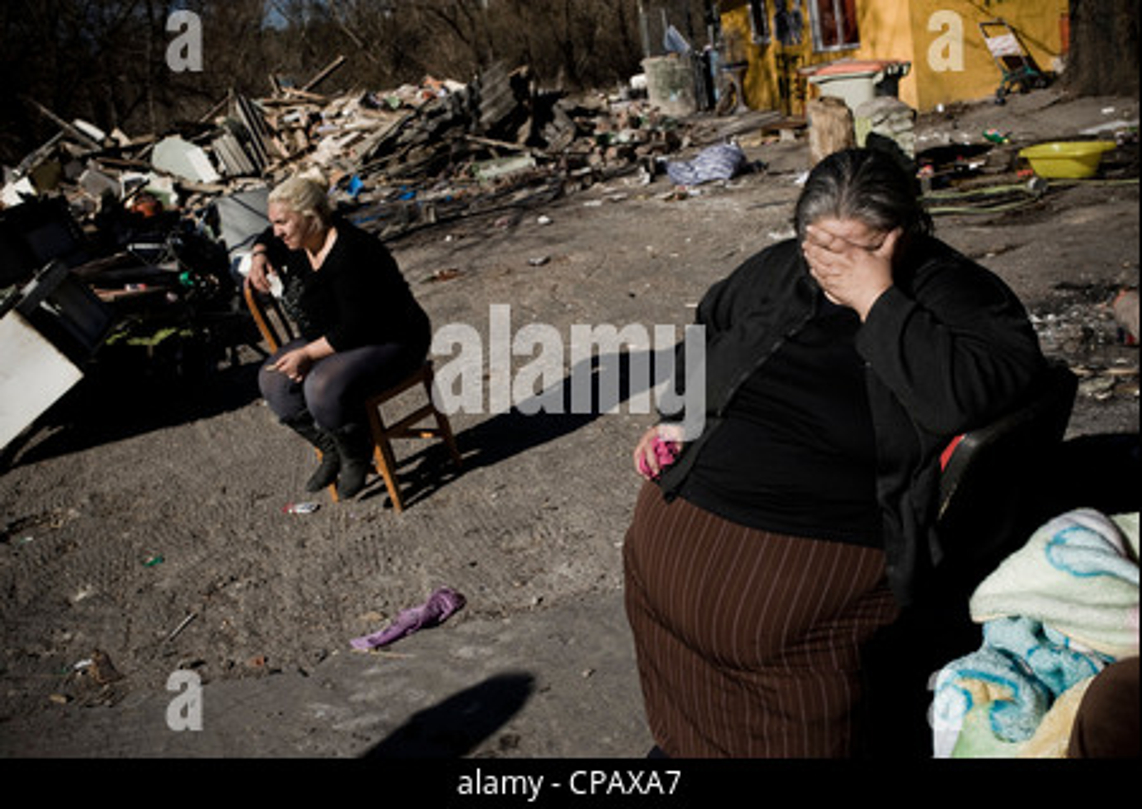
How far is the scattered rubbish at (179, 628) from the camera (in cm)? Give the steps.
Opposite edges: (166, 641), (196, 612)
True span ≈ 17.9 cm
Span in the image = √((196 - 166)² + (641 - 612)²) = 42 px
Focal length ≈ 840 px
Depth = focal length · true span / span in the image = 840 · 17.9 / 42 = 358.0 cm
